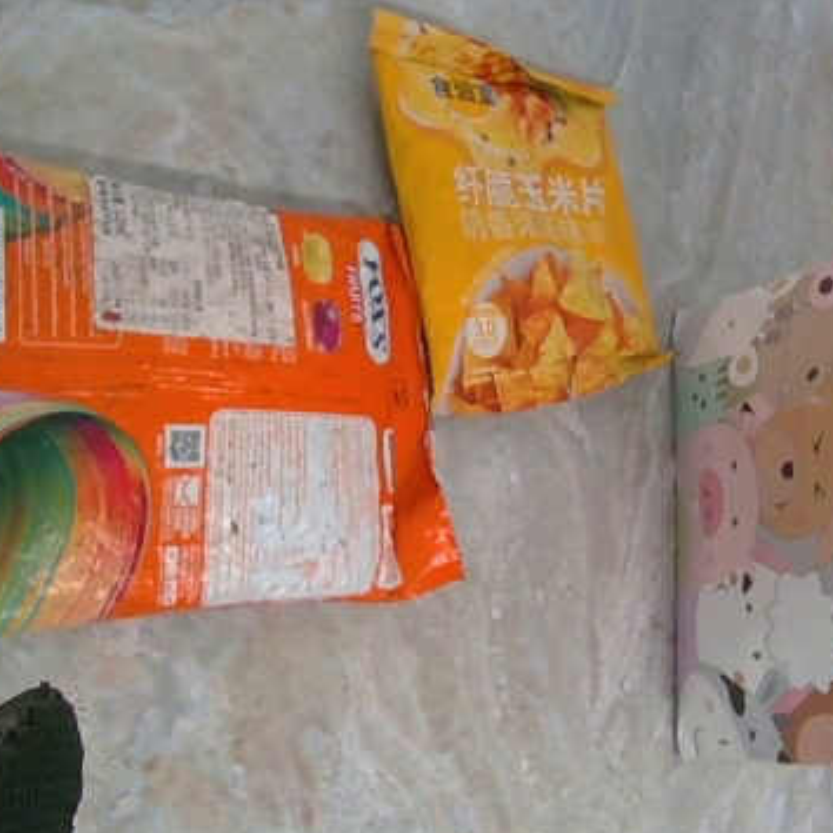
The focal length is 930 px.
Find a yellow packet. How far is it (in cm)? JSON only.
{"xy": [502, 151], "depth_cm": 36.6}
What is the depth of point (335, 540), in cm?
29.0
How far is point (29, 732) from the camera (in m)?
0.087
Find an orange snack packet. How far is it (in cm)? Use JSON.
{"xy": [163, 389], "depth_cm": 25.5}
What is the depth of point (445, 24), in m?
0.387
